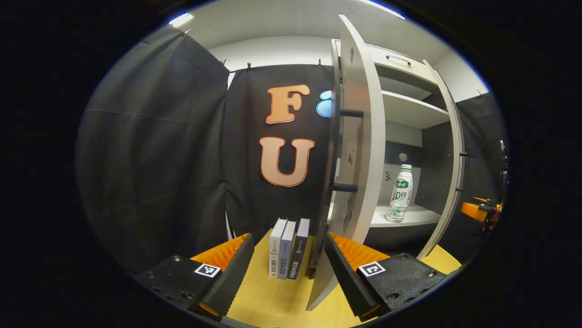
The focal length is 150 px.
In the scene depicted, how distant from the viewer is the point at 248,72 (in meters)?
0.903

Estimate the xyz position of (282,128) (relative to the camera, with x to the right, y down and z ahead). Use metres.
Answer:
(-0.048, -0.251, 0.832)

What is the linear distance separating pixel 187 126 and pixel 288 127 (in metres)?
0.561

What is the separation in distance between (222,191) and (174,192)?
1.066 ft

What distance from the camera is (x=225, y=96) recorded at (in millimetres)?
820

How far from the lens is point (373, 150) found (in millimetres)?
118

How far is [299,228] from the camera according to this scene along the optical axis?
1.446 feet

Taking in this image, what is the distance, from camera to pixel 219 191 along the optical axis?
774mm

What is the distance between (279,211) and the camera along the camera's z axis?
861mm

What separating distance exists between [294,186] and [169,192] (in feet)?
2.183

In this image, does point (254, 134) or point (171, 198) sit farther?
point (254, 134)

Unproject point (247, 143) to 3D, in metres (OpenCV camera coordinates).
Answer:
(-0.274, -0.162, 0.886)

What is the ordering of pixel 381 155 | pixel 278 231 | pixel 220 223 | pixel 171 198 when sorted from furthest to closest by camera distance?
1. pixel 220 223
2. pixel 171 198
3. pixel 278 231
4. pixel 381 155

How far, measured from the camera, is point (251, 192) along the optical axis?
89.2 centimetres

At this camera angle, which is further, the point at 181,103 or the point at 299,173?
the point at 299,173

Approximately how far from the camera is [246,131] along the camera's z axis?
88.7cm

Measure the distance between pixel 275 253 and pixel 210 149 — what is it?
0.676m
